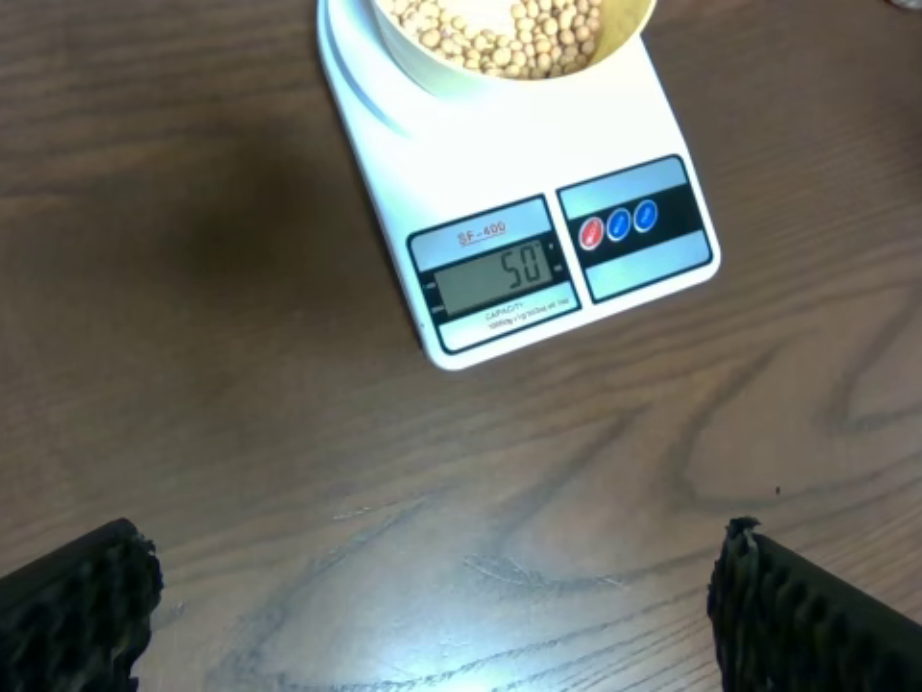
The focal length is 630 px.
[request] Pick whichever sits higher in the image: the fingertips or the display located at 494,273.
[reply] The display located at 494,273
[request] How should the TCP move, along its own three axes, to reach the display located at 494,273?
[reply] Right: 23 mm, down: 20 mm, forward: 191 mm
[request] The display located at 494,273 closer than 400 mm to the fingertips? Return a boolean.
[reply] True
